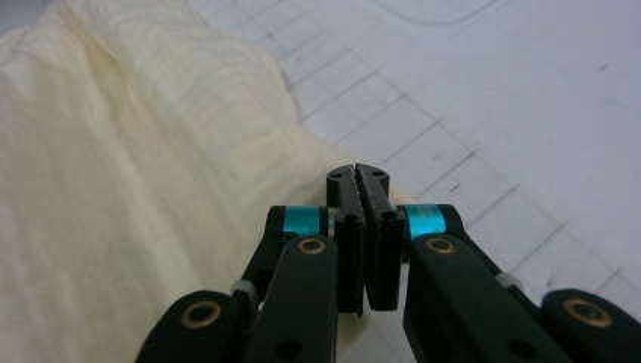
Between the spot at pixel (x=531, y=77) and the spot at pixel (x=136, y=99), which is at greater depth?

spot at pixel (x=136, y=99)

What's the camera depth reading for the spot at pixel (x=145, y=186)? In millimeters, please. Just the number.

134

how far away is the spot at pixel (x=44, y=338) from the camera in this shot
In millimeters, please. Just the number.

104

Find which of the spot at pixel (x=392, y=288) and the spot at pixel (x=318, y=24) lies farther from the camera.

spot at pixel (x=318, y=24)

What's the depth of the spot at pixel (x=297, y=97) in this frame? In millimeters, please. Just the number.

152

Taking depth into account, what's the distance between the spot at pixel (x=145, y=186) and the spot at pixel (x=531, y=77)? In millimeters, please. Just the number.

170

